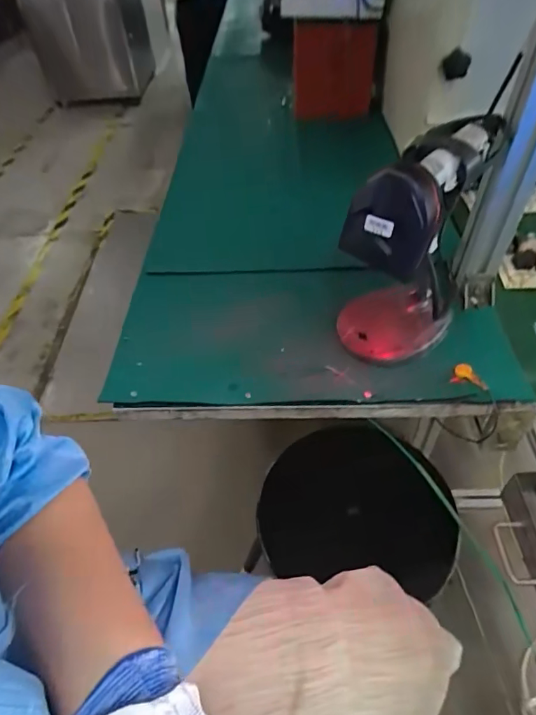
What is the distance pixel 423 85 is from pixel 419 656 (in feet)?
3.49

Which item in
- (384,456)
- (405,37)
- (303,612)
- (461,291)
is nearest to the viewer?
(303,612)

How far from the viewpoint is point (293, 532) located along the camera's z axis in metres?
0.81

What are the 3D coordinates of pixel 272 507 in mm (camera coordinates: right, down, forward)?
(8, 262, 823)

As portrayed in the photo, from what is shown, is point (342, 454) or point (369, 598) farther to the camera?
point (342, 454)

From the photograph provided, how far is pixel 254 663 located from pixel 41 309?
5.335 feet

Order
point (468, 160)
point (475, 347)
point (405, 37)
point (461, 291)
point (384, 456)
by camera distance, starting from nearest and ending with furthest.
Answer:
point (468, 160) < point (475, 347) < point (461, 291) < point (384, 456) < point (405, 37)

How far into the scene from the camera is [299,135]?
3.397ft

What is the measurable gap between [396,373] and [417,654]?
28.9cm

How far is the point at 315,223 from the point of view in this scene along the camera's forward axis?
41.47 inches

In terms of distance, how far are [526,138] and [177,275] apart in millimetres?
426

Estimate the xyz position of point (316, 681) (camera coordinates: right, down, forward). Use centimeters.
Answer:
(4.4, 29.6, 42.9)

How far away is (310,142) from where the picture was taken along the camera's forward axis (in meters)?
1.01

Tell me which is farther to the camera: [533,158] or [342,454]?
[342,454]

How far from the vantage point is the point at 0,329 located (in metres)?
1.79

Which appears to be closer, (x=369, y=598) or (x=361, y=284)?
(x=369, y=598)

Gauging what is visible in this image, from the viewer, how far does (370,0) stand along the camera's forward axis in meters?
0.87

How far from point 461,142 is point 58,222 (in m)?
2.06

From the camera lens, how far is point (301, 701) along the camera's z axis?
1.381 ft

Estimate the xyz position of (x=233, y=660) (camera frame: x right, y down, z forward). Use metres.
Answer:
(-0.031, 0.268, 0.416)

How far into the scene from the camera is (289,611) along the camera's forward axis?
45.8 cm

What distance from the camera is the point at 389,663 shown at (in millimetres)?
465

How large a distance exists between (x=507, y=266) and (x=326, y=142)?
1.711 ft
